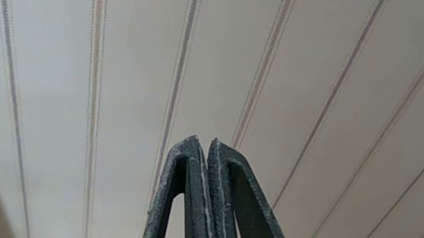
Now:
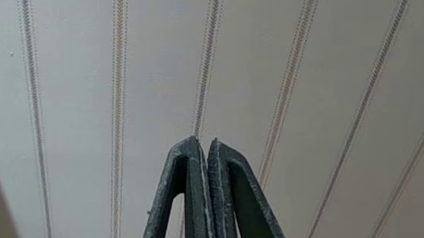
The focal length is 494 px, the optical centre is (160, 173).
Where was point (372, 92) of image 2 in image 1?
[362, 45]
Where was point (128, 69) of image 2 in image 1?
[108, 6]
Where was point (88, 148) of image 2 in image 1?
[63, 87]
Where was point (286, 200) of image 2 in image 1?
[264, 149]
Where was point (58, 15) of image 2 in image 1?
out of view
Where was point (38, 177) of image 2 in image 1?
[9, 115]
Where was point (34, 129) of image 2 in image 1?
[5, 65]
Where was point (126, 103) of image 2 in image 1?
[105, 42]
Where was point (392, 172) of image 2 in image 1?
[372, 127]
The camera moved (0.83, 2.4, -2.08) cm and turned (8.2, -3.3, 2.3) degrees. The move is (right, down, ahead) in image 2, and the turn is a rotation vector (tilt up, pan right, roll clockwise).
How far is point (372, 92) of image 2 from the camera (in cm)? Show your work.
Match in image 1: (362, 45)
Lens distortion: small
Without the rotation = (362, 45) rotated by (-8.2, 3.3, -2.3) degrees = (386, 108)
Disparity in y = 108 − 92 = 16 px
Pixels from centre = 108 − 173 = -65 px
Depth = (focal length × move down − pixels from centre × move ahead) / disparity = (494 × 2.4 − (-65) × (-2.08)) / 16 = (1185.6 − 135.2) / 16 = 1050.4 / 16 = 65.7 cm
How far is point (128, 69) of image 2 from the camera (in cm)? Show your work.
Match in image 1: (108, 6)
Lens distortion: small
Without the rotation = (108, 6) rotated by (-8.2, 3.3, -2.3) degrees = (133, 84)
Disparity in y = 84 − 69 = 15 px
Pixels from centre = 84 − 173 = -89 px
Depth = (focal length × move down − pixels from centre × move ahead) / disparity = (494 × 2.4 − (-89) × (-2.08)) / 15 = (1185.6 − 185.12) / 15 = 1000.48 / 15 = 66.7 cm
